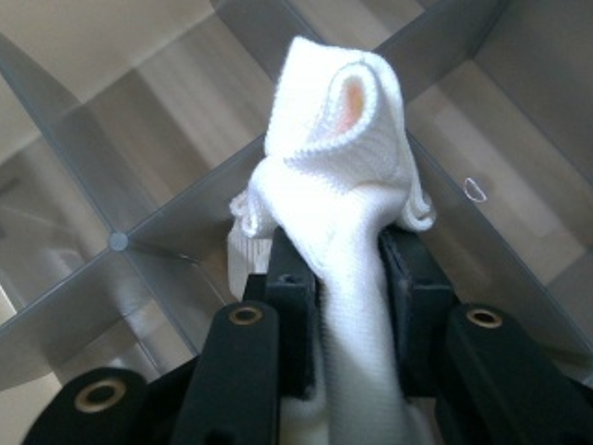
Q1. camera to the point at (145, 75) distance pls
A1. 14.0cm

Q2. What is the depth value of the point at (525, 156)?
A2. 13.0cm

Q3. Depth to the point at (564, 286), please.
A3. 11.6cm

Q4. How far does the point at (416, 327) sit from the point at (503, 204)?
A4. 7.5cm

